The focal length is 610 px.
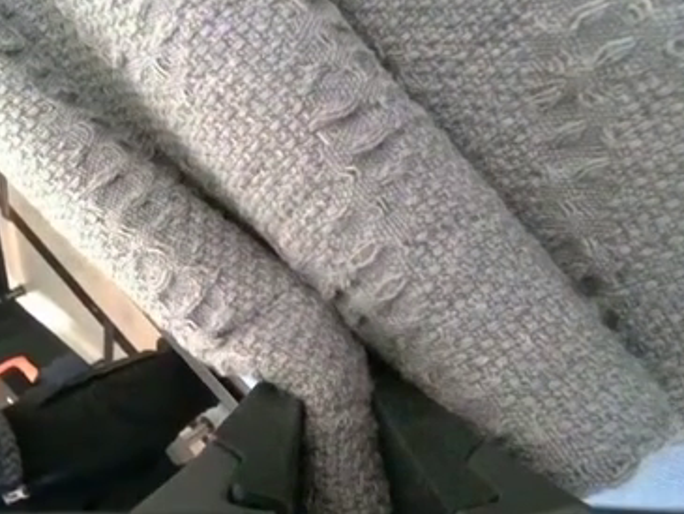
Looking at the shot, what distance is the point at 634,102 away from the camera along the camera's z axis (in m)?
0.099

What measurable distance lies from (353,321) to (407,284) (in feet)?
0.036

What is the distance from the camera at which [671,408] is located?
108 millimetres

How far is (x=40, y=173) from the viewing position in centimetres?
9.8

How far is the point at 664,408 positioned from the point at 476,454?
4.8 cm

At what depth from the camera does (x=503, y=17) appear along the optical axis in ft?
0.324

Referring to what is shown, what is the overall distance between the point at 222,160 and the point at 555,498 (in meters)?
0.069

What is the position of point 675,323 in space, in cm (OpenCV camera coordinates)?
(5.5, 1.1, 10.8)

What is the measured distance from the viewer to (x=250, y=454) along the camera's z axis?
2.69 inches

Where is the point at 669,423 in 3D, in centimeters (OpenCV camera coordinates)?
(5.3, 2.7, 10.5)

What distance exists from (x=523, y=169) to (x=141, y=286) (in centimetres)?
6.6

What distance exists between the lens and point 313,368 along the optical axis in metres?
0.094

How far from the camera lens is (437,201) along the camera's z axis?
97 mm

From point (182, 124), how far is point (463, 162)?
4.7 centimetres

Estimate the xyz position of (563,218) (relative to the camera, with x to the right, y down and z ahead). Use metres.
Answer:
(0.036, -0.006, 0.106)

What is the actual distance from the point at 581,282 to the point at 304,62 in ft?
0.196

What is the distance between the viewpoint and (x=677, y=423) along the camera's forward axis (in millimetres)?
109

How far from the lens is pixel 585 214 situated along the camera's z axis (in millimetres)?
105
